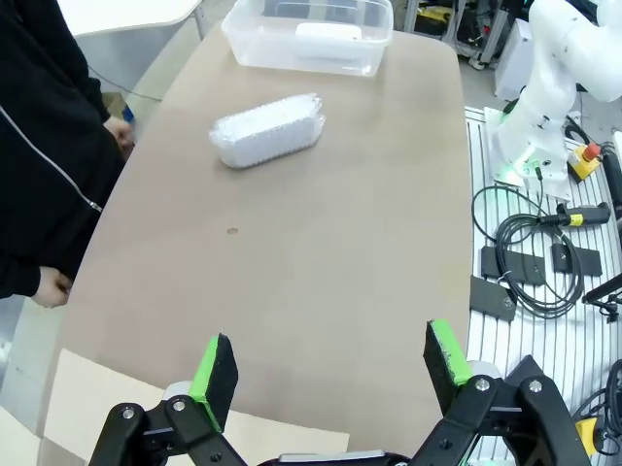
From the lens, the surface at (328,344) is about 44.3 centimeters away.
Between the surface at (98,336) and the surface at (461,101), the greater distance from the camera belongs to the surface at (461,101).
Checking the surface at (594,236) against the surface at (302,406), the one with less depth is the surface at (302,406).
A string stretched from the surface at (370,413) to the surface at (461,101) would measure 58.9 centimeters.
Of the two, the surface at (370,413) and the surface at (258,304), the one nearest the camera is the surface at (370,413).
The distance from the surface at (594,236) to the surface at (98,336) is 103.2 centimeters.
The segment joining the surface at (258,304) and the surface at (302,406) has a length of 14.8 centimeters.
